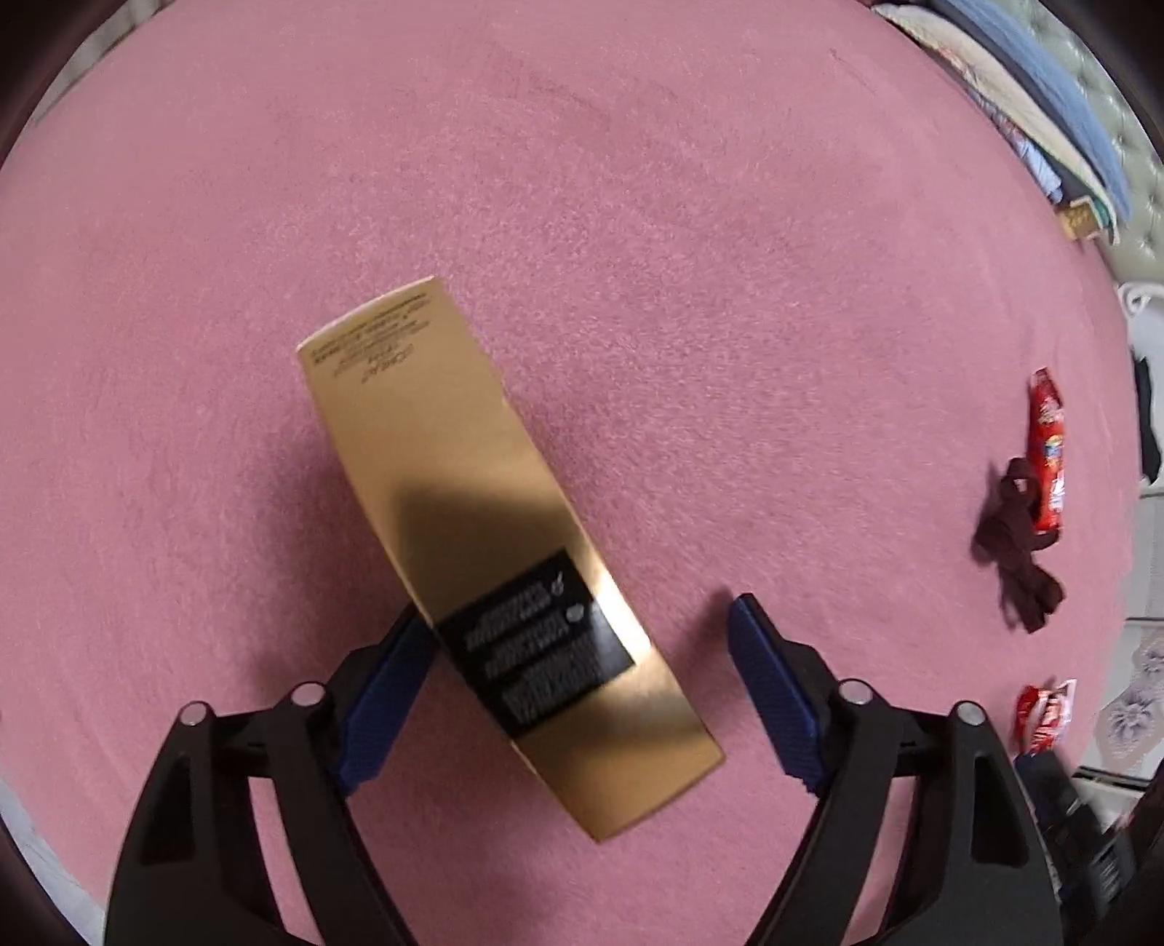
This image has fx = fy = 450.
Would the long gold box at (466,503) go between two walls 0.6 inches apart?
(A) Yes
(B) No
B
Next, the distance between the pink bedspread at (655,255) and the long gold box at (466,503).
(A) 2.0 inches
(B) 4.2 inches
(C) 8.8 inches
B
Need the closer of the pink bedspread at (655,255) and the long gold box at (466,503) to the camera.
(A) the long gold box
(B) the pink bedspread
A
